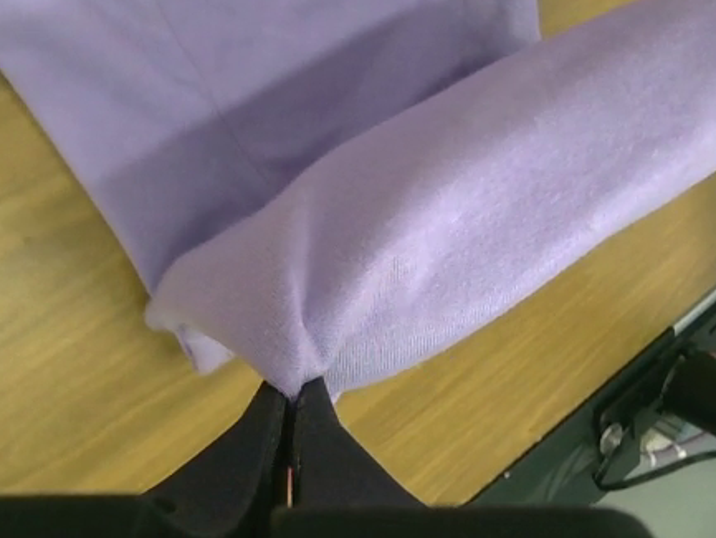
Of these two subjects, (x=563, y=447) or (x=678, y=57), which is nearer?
(x=678, y=57)

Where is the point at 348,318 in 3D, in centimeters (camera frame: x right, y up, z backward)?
(-0.2, -1.1, -14.2)

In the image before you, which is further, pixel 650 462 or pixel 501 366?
pixel 650 462

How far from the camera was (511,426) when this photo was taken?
0.48 meters

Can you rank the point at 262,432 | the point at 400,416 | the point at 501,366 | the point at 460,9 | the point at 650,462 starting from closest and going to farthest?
the point at 262,432, the point at 460,9, the point at 400,416, the point at 501,366, the point at 650,462

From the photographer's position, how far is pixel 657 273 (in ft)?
1.72

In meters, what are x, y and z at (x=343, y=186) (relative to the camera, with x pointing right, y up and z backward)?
(-0.004, 0.020, -0.160)

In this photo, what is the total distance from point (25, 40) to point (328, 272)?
155 millimetres

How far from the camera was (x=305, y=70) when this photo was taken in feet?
0.95

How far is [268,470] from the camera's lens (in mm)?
87

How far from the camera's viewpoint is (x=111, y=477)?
0.29 metres

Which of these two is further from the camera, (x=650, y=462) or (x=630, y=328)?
(x=650, y=462)

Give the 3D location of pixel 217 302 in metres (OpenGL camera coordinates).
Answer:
(-0.033, -0.008, -0.148)

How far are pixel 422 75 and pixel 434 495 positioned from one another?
0.29m

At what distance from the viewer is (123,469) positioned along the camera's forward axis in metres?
0.30

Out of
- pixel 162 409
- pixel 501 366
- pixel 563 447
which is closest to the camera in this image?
pixel 162 409

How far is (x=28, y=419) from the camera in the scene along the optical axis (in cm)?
26.3

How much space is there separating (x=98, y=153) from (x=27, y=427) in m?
0.12

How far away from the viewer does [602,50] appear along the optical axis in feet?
0.60

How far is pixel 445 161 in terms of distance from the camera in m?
0.16

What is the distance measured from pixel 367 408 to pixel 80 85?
236mm

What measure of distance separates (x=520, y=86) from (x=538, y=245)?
0.144 feet

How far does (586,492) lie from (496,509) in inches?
23.92
